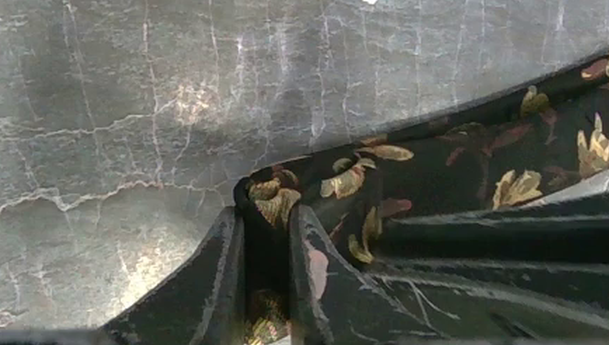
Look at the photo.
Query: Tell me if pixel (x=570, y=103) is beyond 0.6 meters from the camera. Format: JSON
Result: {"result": false}
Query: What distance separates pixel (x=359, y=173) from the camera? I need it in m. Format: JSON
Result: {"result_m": 0.165}
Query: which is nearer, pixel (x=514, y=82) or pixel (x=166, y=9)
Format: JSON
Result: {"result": "pixel (x=166, y=9)"}
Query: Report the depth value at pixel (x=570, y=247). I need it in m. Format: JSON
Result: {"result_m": 0.140}
